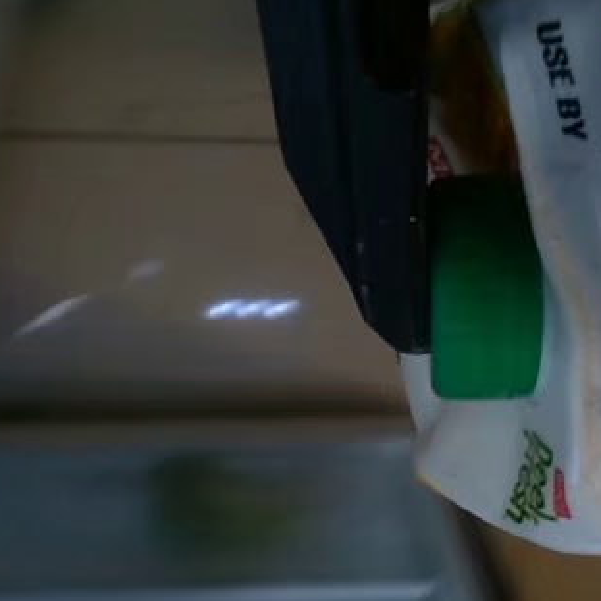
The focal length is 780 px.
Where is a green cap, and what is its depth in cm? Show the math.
Position in the image: (484, 293)
Edge pixels: (431, 288), (543, 286)
Apparent size = √((543 - 431)² + (288 - 286)²) = 112 px
Real size ≈ 1.1 cm
Depth = focal length · real size / apparent size = 780 · 1.1 / 112 = 7.7 cm
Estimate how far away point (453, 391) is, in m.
0.083
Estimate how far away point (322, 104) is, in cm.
6.7
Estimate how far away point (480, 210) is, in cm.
7.9
